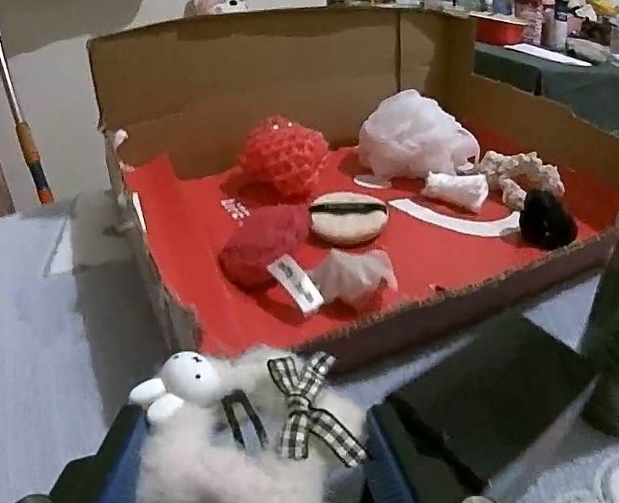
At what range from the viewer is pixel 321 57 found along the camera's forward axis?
0.410 metres

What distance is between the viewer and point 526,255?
0.301 meters

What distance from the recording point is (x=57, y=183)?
1143 millimetres

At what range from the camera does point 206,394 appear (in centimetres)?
11.1

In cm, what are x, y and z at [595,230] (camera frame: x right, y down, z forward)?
(23.1, -2.1, 34.0)

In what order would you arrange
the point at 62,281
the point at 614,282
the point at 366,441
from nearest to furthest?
the point at 366,441
the point at 614,282
the point at 62,281

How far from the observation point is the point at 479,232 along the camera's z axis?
1.073 ft

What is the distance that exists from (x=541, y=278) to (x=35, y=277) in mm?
309

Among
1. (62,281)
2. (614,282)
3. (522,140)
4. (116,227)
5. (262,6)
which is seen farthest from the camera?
(262,6)

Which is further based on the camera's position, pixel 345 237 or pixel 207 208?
pixel 207 208

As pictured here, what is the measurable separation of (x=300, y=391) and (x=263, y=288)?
153 mm

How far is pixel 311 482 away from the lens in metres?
0.096

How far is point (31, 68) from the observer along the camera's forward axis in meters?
0.976

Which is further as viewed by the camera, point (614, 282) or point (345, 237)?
point (345, 237)

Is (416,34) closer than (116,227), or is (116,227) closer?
(116,227)

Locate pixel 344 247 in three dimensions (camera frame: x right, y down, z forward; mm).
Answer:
(22, -2, 306)

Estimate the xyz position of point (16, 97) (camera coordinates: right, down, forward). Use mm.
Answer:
(-638, -360, 896)

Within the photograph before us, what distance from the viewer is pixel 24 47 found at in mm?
944

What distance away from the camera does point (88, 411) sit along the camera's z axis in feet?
0.628

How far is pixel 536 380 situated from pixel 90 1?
1220 mm

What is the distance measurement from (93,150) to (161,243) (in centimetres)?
103.2

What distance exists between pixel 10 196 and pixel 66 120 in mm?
245

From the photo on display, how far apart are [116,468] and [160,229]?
22.7cm
